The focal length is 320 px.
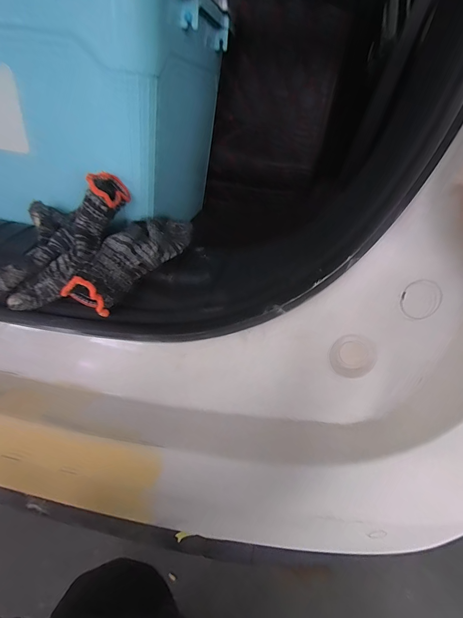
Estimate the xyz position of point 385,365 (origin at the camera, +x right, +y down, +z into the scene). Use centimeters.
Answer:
(14.2, 5.2, 29.6)

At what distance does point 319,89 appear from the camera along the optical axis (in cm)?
52.4

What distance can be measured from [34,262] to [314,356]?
290mm

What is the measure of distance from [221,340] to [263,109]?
17.66 inches

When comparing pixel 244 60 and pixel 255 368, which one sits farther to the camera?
pixel 244 60

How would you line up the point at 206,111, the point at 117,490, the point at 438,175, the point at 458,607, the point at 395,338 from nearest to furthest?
the point at 438,175
the point at 395,338
the point at 117,490
the point at 206,111
the point at 458,607

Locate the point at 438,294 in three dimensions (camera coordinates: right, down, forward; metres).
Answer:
(0.179, -0.013, 0.277)

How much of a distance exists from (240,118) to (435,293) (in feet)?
1.484

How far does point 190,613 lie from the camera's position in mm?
686

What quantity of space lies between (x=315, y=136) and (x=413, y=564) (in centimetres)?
96.4

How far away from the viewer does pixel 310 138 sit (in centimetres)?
54.3

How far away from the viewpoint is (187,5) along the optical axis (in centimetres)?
32.0

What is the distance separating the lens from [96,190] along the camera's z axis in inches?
12.03

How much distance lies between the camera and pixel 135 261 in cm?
29.8

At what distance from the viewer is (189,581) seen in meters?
0.717

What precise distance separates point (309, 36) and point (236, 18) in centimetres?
11.6

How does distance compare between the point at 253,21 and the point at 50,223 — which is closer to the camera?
the point at 50,223

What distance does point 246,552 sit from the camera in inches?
14.75

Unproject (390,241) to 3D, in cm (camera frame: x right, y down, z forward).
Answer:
(13.5, -5.8, 27.2)

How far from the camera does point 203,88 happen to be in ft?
1.532

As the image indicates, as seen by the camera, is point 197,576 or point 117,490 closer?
point 117,490

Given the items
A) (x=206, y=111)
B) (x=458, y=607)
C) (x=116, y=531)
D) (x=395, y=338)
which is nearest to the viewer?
(x=395, y=338)

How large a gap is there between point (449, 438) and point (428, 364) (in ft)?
0.205
